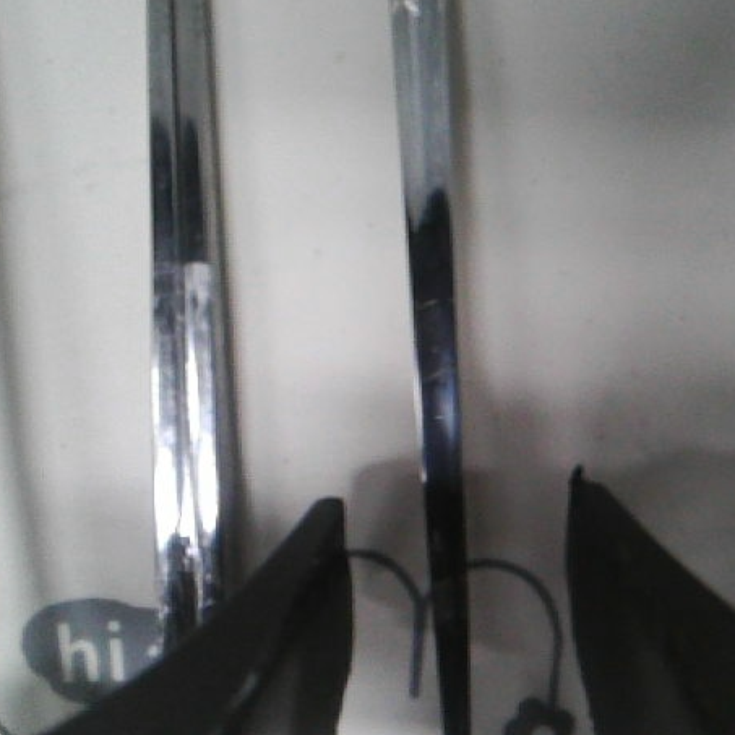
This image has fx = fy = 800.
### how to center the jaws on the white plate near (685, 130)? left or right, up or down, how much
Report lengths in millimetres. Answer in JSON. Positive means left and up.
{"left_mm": -34, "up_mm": 56}

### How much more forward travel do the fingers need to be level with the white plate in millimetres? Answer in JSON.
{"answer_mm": 31}

